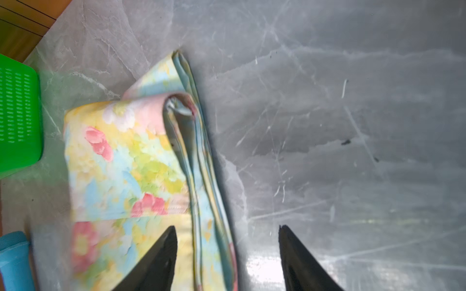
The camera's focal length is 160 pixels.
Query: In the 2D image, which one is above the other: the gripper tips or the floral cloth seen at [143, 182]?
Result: the floral cloth seen at [143, 182]
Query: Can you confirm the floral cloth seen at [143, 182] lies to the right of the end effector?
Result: no
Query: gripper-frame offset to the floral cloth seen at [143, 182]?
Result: left 9.0 cm, down 2.4 cm, forward 7.2 cm
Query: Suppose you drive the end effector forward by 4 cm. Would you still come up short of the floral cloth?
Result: yes
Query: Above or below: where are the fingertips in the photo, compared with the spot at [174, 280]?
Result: above
